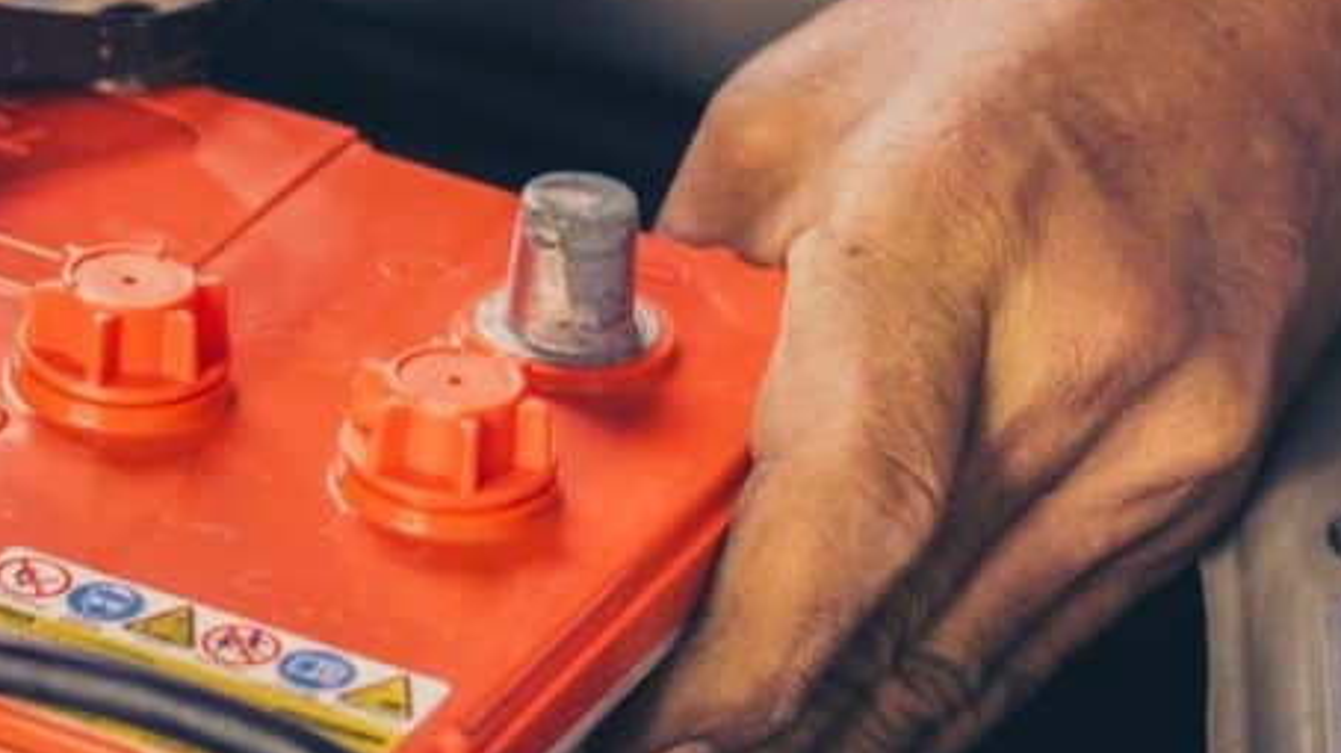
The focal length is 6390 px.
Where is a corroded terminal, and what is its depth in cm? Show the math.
Position in the image: (571, 276)
Opposite edges: (565, 367), (580, 172)
Size in pixels = √((580 - 565)² + (367 - 172)²) = 196 px
Real size ≈ 2.5 cm
Distance from the camera = focal length × real size / size in pixels = 6390 × 2.5 / 196 = 81.5 cm
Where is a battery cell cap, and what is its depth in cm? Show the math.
Position in the image: (447, 444)
Opposite edges: (341, 426), (559, 462)
Size in pixels = √((559 - 341)² + (462 - 426)²) = 221 px
Real size ≈ 2.7 cm
Distance from the camera = focal length × real size / size in pixels = 6390 × 2.7 / 221 = 78.1 cm
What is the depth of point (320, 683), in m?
0.75
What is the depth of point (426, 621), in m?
0.77
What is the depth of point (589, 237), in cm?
80.9
